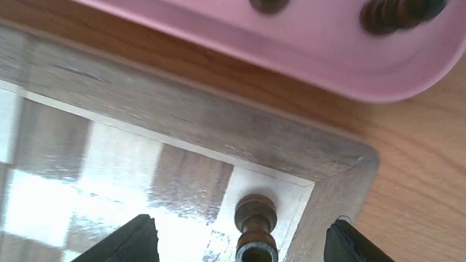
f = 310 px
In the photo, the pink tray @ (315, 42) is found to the right of the gripper.
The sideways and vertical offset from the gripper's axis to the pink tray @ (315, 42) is 0.030 m to the right and 0.046 m up.
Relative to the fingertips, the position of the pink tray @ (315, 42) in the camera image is higher.
